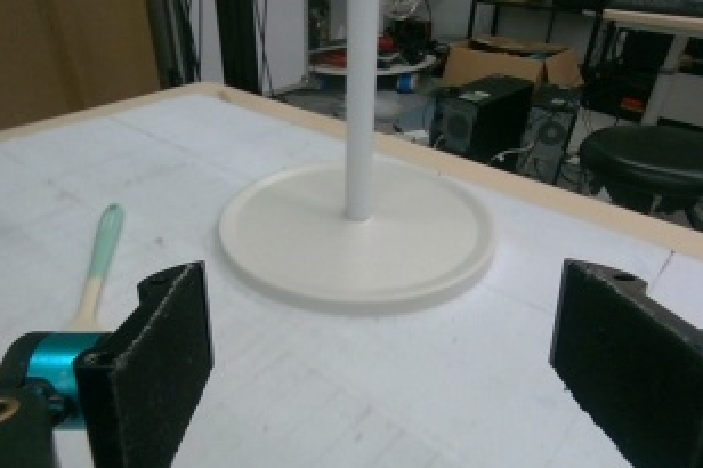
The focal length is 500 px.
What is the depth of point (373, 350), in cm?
28.0
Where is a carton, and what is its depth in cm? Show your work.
Pixel: (487, 55)
Endpoints: (448, 61), (576, 61)
Span in pixels = 576 - 448 = 128 px
Physical span ~ 62.8 cm
Depth = focal length * physical span / span in pixels = 500 * 62.8 / 128 = 245.3 cm
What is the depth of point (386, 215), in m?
0.380
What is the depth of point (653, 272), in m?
0.341
